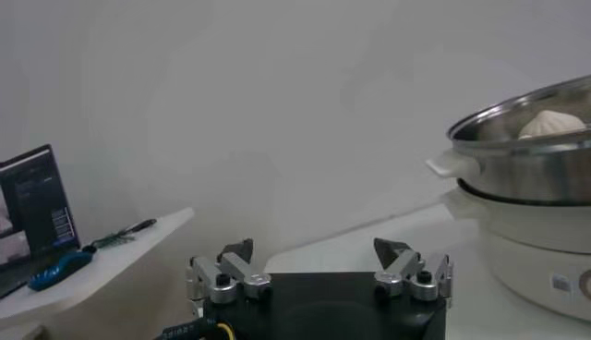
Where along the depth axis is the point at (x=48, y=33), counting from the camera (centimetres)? 75.6 centimetres
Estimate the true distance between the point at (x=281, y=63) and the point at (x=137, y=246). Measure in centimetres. 49.0 centimetres
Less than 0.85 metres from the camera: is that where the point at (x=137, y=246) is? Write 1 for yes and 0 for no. 1
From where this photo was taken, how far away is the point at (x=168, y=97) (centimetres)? 75.3 centimetres
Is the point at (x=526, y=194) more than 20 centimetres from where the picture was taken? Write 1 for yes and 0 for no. 1
